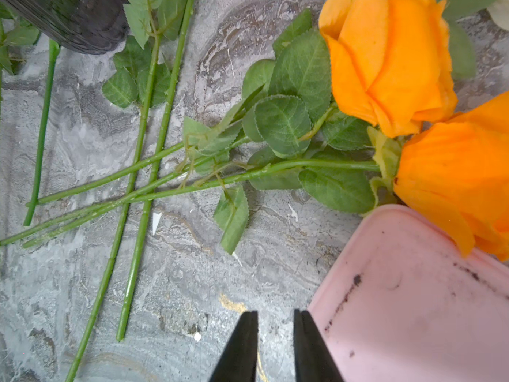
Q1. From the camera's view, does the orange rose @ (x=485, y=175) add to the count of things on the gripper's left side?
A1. no

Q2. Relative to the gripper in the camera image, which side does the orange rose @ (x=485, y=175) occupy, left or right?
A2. right

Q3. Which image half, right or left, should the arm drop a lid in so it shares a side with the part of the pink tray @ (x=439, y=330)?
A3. right

